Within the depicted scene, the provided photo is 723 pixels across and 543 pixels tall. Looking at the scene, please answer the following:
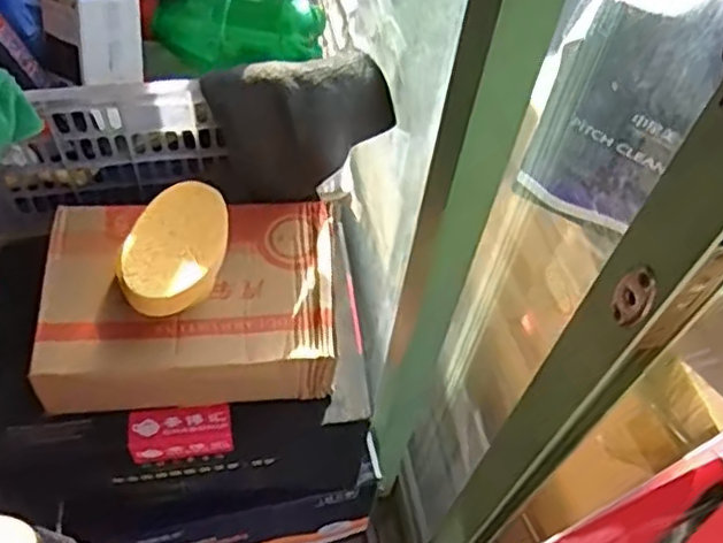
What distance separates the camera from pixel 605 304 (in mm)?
456

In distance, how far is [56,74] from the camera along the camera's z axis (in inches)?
32.96

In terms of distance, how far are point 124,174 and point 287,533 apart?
0.582m

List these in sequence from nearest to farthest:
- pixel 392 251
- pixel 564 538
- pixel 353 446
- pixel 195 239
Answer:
pixel 564 538
pixel 195 239
pixel 353 446
pixel 392 251

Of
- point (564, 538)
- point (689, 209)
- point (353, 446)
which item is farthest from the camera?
point (353, 446)

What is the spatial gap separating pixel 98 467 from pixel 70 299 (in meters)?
0.187

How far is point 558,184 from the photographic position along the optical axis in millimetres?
782

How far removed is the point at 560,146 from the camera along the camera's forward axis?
76.3cm

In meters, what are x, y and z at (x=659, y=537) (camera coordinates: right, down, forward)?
(0.153, 0.137, 0.385)

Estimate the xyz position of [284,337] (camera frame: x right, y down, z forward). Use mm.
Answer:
(-76, 65, 738)

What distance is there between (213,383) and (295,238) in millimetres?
176

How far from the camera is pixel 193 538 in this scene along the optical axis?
1005 mm

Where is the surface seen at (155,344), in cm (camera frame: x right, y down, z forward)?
(-19.8, 7.0, 72.2)

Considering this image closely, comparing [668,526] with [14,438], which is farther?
[14,438]

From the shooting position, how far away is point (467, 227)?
63.0 cm

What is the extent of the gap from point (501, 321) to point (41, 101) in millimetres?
698

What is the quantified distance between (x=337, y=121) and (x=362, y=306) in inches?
13.08

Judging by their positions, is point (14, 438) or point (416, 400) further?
point (416, 400)

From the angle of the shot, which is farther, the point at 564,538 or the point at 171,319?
the point at 171,319

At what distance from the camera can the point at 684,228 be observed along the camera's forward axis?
368 mm

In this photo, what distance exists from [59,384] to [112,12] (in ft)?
1.307

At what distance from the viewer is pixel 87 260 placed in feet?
2.539

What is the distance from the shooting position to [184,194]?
2.489ft
